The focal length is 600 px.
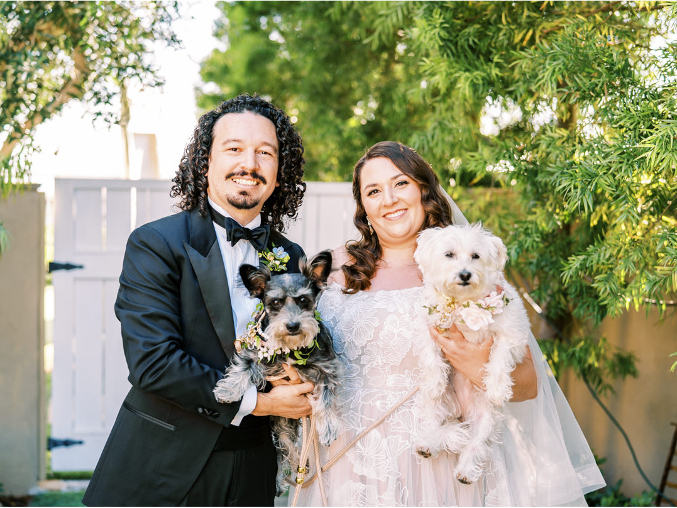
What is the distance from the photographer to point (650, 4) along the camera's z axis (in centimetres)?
357

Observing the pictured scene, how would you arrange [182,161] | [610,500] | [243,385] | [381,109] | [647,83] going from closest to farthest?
1. [243,385]
2. [182,161]
3. [647,83]
4. [610,500]
5. [381,109]

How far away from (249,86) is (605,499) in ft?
27.9

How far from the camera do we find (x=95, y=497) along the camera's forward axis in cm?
243

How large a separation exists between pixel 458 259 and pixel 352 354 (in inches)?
27.2

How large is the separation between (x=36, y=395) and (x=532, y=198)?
4533 millimetres

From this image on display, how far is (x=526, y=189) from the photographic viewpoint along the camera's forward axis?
451 centimetres

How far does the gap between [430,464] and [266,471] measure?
727mm

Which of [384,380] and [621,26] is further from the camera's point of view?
[621,26]

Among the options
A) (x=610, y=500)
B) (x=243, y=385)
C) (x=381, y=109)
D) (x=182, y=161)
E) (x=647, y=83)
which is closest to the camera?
(x=243, y=385)

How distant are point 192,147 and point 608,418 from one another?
4629 millimetres

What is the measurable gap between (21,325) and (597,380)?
507cm

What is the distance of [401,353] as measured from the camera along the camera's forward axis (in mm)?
2765

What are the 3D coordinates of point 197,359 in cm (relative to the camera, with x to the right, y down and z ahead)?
(-58, 43, 247)

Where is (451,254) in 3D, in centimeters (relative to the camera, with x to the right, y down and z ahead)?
(48, 0, 258)

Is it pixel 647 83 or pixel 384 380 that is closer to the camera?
pixel 384 380

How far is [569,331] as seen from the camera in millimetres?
5356

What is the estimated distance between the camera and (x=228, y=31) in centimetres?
1093

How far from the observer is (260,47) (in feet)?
33.4

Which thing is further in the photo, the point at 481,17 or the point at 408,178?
the point at 481,17

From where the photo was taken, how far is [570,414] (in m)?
3.13

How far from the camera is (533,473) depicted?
9.19ft

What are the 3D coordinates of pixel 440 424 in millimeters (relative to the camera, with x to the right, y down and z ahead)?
(457, 761, 2686)
